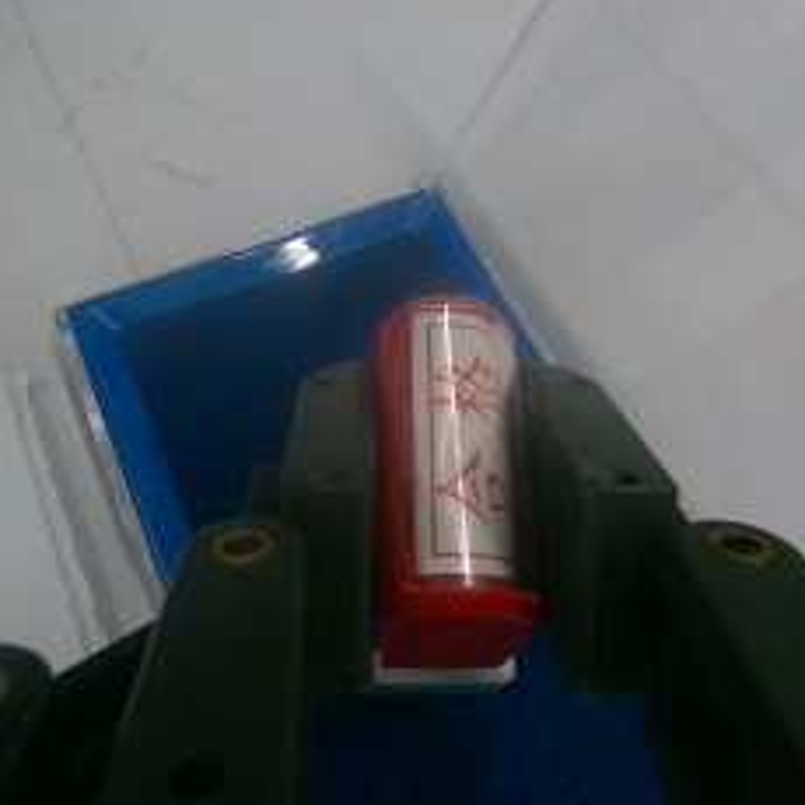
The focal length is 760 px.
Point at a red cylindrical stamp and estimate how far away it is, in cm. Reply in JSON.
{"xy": [456, 603], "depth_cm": 7.9}
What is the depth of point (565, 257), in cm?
18.5
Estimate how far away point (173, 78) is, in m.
0.201
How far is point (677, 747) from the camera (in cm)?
6.8
